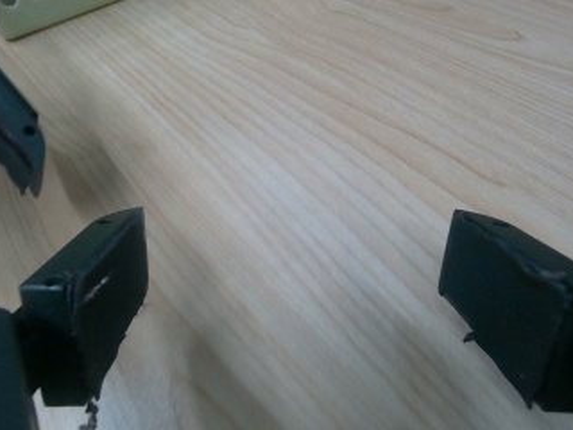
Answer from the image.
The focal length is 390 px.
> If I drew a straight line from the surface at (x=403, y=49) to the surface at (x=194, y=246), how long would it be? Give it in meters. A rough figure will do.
As the crow flies, the surface at (x=403, y=49) to the surface at (x=194, y=246) is 0.15 m.
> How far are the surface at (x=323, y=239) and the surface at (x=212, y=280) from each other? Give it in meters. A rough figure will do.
Straight-line distance, the surface at (x=323, y=239) to the surface at (x=212, y=280): 0.04 m.
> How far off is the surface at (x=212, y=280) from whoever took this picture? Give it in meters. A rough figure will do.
The depth of the surface at (x=212, y=280) is 0.13 m.
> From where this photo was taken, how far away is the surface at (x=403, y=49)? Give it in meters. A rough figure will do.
The image puts the surface at (x=403, y=49) at a depth of 0.20 m.
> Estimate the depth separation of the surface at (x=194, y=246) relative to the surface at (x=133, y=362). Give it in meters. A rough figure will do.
The range offset of the surface at (x=194, y=246) beyond the surface at (x=133, y=362) is 0.02 m.
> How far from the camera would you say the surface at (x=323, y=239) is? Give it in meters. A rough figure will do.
From where the picture was taken, the surface at (x=323, y=239) is about 0.14 m away.
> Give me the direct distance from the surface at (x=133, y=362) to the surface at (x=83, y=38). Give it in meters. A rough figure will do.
The estimated distance from the surface at (x=83, y=38) to the surface at (x=133, y=362) is 0.20 m.
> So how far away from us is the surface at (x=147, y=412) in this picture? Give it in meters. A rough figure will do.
Along the camera's viewing axis, the surface at (x=147, y=412) is 0.10 m out.
